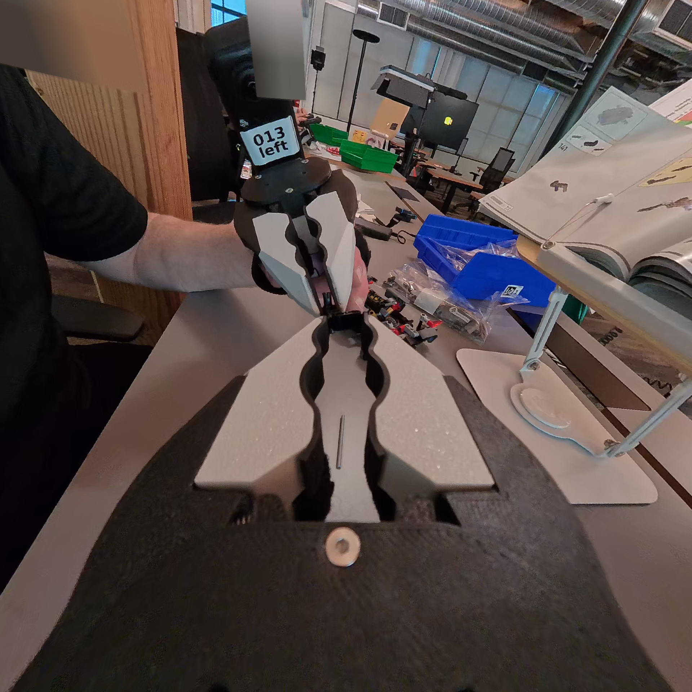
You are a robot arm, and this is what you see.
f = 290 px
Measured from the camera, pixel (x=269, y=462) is 0.07 m away.
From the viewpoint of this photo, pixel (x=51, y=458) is 0.27 m away.
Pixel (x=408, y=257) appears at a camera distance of 0.72 m.
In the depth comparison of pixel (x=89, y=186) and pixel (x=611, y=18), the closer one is pixel (x=89, y=186).
